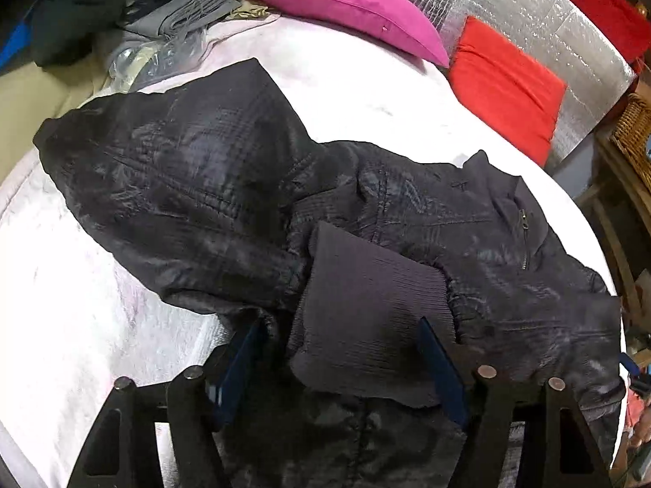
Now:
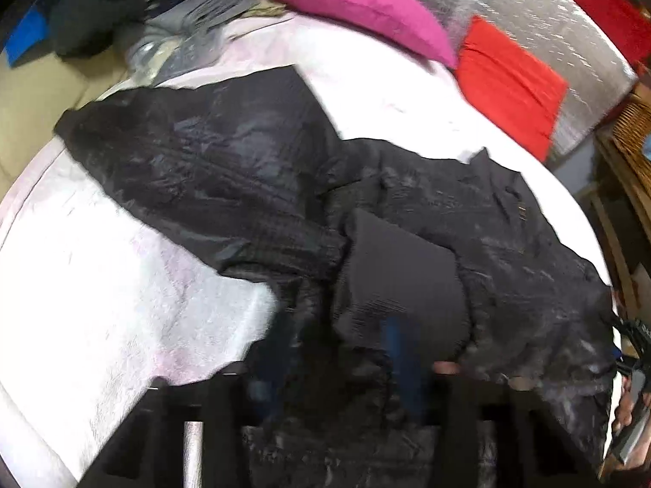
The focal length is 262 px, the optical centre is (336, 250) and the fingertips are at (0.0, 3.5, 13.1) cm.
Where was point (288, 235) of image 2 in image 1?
[233, 257]
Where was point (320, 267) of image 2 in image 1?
[274, 295]
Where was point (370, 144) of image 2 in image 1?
[348, 147]
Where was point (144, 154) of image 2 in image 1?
[107, 164]
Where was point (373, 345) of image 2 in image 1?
[338, 388]
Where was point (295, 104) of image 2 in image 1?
[250, 102]
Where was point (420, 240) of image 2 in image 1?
[399, 258]
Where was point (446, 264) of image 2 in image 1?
[432, 289]
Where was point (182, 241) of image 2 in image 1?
[125, 263]
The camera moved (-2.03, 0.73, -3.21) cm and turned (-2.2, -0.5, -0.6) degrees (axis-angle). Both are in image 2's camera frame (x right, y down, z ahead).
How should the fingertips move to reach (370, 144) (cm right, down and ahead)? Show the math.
Same point in image 1: (348, 147)
Lens distortion: too large to triangulate
Estimated depth ≈ 25.2 cm
Right of the camera ≈ 3.5 cm
Down from the camera ≈ -10.9 cm
Offset = (right, down, depth) - fingertips = (3.5, -10.9, 25.2) - (0.0, 3.5, 13.1) = (3.5, -14.4, 12.1) cm
Between the fingers? no
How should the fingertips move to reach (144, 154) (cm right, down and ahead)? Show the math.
Same point in image 1: (107, 164)
Lens distortion: too large to triangulate
Estimated depth ≈ 18.7 cm
Right of the camera ≈ -18.2 cm
Down from the camera ≈ -9.1 cm
Offset = (right, down, depth) - fingertips = (-18.2, -9.1, 18.7) - (0.0, 3.5, 13.1) = (-18.2, -12.6, 5.6) cm
Between the fingers? no
